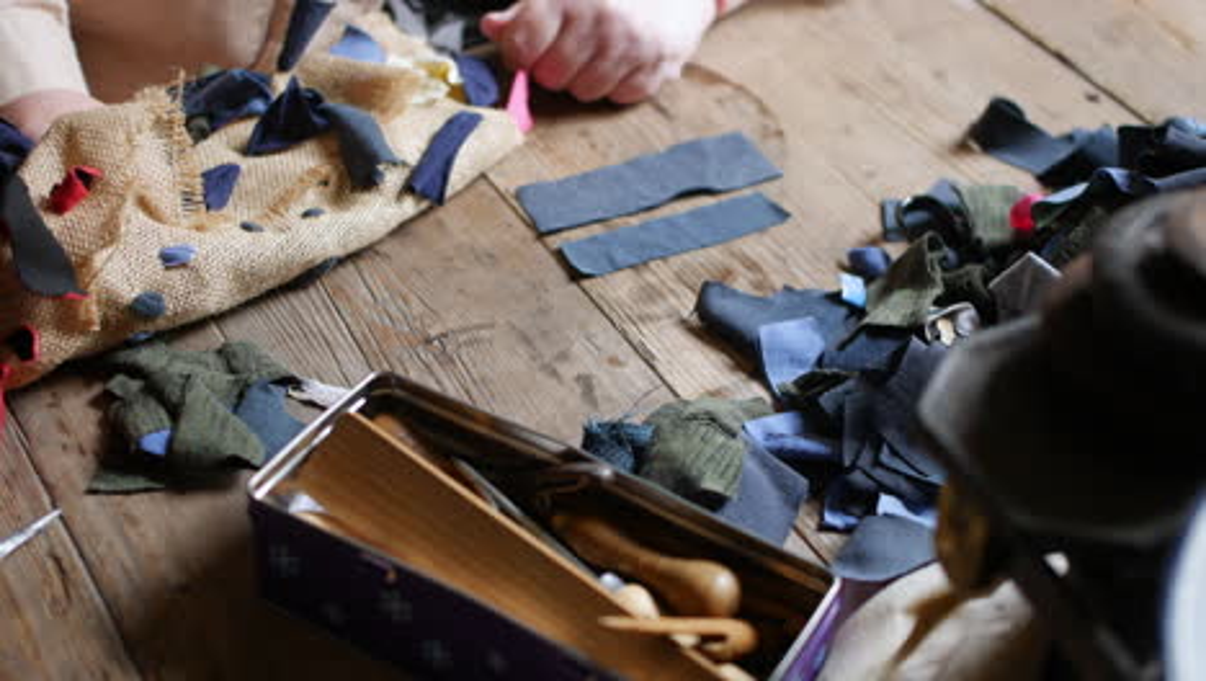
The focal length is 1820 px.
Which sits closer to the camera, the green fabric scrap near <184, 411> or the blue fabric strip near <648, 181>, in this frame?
the green fabric scrap

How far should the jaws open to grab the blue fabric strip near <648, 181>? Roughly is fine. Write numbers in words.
four centimetres

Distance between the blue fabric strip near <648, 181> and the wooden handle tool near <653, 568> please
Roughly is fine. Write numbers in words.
thirty-seven centimetres

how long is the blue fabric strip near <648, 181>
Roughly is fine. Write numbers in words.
sixteen centimetres

